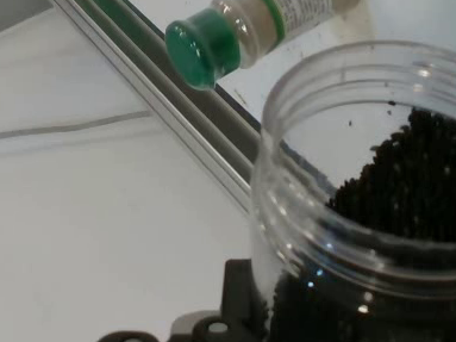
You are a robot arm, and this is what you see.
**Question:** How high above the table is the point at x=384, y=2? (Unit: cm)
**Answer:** 0.0 centimetres.

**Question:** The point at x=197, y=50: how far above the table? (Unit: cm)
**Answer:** 10.1 centimetres.

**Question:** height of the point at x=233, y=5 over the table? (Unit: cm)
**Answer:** 7.2 centimetres.

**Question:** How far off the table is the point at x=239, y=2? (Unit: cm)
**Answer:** 6.8 centimetres.

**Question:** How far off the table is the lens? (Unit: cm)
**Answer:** 22.3 centimetres.

